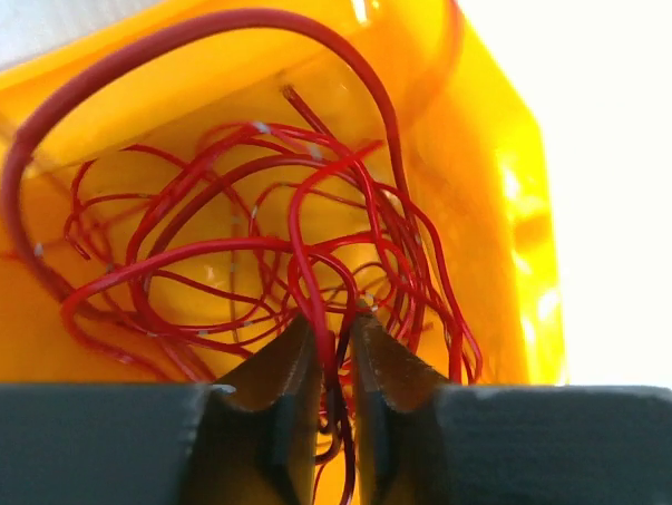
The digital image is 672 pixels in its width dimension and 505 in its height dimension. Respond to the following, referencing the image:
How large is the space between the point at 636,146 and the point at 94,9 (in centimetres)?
17.2

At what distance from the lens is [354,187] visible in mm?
140

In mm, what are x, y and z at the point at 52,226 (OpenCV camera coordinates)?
(-87, -8, 133)

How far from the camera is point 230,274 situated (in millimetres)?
149

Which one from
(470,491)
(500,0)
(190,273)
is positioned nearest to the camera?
(470,491)

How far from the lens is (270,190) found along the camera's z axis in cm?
13.6

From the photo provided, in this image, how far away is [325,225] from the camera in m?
0.145

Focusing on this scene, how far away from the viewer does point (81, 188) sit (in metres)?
0.129

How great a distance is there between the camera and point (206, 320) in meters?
0.156

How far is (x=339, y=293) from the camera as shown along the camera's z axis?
153 millimetres

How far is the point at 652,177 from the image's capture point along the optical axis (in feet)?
0.508

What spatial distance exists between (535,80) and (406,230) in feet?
0.199

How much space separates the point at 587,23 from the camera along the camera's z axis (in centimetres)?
12.7

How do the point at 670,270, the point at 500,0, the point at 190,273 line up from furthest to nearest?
the point at 670,270 → the point at 190,273 → the point at 500,0

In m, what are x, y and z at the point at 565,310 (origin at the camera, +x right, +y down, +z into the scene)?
(0.097, 0.024, 0.182)

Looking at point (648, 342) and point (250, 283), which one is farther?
point (648, 342)

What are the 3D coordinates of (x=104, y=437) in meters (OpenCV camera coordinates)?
(-0.017, 0.013, 0.031)

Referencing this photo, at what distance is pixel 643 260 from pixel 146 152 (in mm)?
187

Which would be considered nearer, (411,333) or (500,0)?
(500,0)

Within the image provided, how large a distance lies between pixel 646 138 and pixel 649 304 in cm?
7.8

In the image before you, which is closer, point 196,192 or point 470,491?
point 470,491

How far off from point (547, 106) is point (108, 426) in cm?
14.8

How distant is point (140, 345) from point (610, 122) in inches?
7.04
